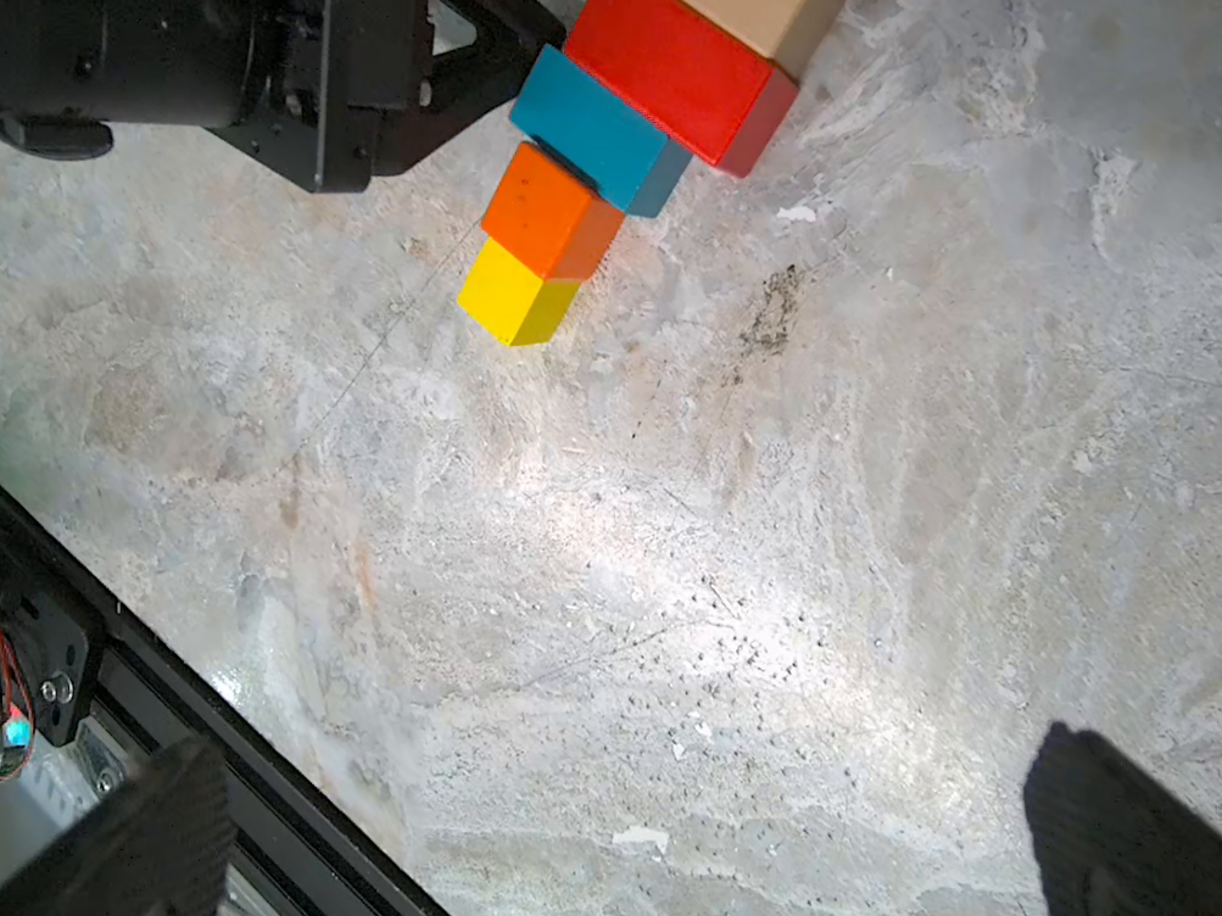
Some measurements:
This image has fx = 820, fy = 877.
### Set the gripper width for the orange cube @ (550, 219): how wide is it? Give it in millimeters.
38 mm

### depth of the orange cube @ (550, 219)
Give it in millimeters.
249 mm

